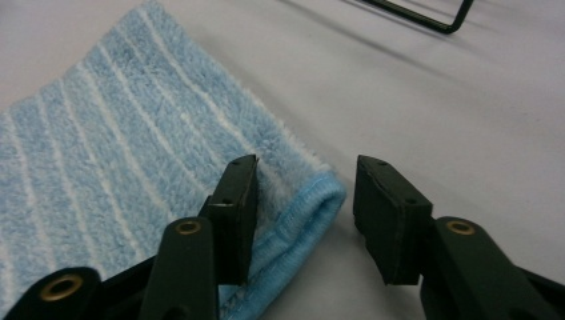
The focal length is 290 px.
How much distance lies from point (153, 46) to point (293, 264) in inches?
5.36

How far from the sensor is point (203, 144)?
116 millimetres

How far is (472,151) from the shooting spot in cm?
11.7

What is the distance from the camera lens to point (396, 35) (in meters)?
0.152

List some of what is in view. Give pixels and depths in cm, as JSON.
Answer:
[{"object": "towel", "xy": [121, 134], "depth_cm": 13.4}]

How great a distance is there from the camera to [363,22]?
0.160 m

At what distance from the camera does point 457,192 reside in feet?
0.360

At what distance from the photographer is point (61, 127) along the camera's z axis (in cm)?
14.8

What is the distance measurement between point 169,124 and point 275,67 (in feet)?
0.204

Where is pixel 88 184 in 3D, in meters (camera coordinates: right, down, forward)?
(-0.081, 0.011, 0.121)

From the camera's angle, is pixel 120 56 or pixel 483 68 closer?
pixel 483 68

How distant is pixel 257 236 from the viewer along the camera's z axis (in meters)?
0.091

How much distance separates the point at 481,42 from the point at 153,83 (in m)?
0.165

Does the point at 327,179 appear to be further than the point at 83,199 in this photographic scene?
No

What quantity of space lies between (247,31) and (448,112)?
117 mm

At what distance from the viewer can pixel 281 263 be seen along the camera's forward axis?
0.285 ft

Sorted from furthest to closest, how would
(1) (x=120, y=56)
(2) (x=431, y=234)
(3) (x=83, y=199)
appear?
(1) (x=120, y=56) → (3) (x=83, y=199) → (2) (x=431, y=234)

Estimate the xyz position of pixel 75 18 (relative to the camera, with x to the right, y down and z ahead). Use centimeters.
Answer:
(-14.6, -10.0, 20.3)
